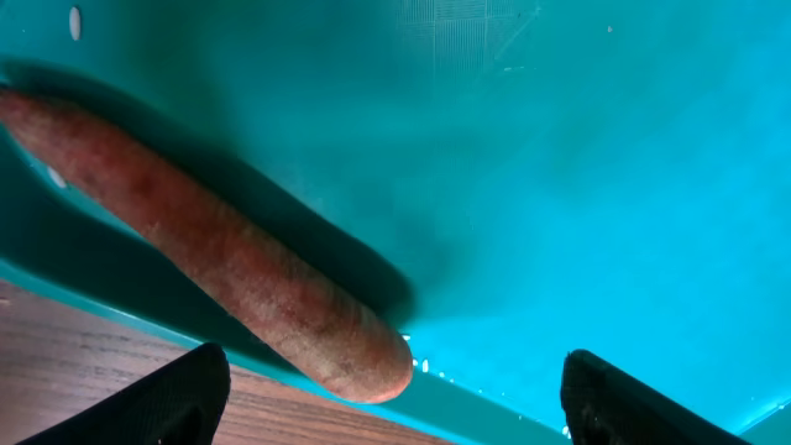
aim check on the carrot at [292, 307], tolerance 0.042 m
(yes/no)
Yes.
